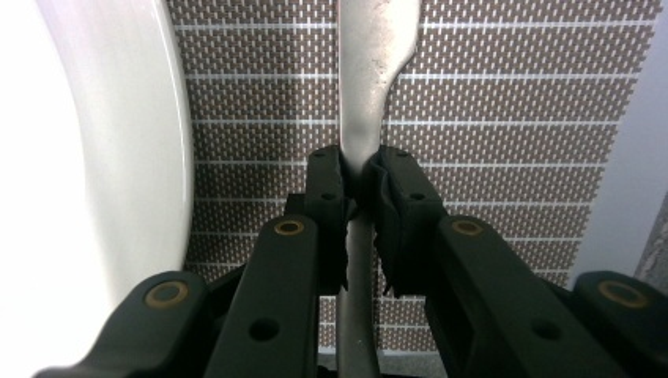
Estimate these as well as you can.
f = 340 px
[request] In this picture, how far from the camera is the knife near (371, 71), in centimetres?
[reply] 8.9 cm.
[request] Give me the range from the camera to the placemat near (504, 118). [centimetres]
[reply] 10.7 cm.
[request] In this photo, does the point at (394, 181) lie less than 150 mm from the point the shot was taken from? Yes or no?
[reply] Yes.
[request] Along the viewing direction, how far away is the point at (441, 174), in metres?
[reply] 0.106 m.
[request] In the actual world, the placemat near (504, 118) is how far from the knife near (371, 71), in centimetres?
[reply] 4.8 cm.
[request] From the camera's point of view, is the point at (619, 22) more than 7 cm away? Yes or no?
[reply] Yes.
